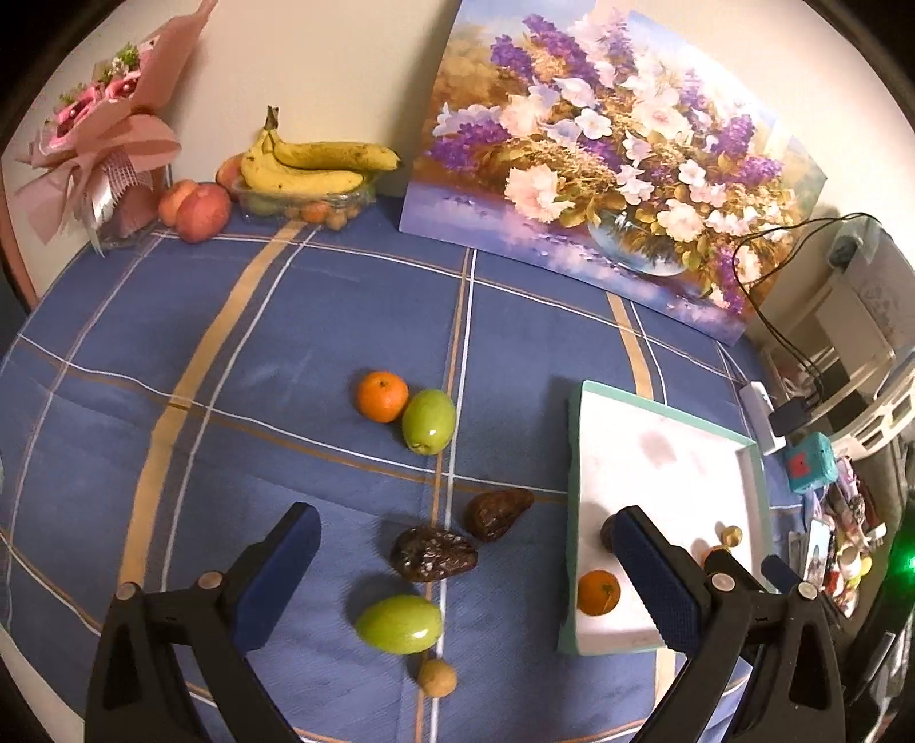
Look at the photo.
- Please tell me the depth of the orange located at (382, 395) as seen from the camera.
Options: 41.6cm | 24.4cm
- 24.4cm
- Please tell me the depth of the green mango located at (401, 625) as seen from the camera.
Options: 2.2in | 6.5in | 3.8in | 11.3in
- 6.5in
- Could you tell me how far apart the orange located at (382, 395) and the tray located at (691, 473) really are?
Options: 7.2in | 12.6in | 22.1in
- 12.6in
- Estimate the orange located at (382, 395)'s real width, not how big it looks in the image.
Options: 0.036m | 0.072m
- 0.036m
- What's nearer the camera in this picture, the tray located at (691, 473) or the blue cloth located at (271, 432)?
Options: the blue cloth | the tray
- the blue cloth
